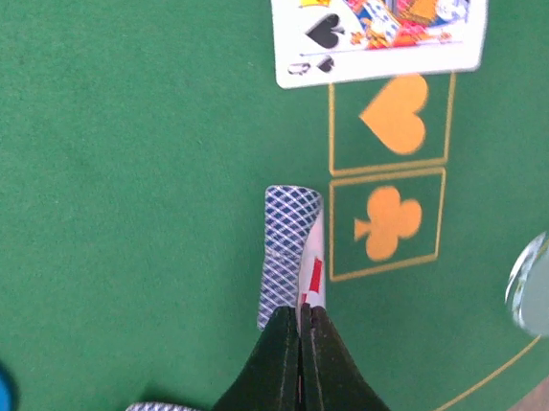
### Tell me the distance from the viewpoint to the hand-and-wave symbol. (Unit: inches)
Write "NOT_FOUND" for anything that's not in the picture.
NOT_FOUND

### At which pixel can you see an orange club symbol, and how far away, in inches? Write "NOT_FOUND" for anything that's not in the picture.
<390, 221>, 6.3 in

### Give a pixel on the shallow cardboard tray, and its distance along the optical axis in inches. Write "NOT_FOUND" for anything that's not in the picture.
NOT_FOUND

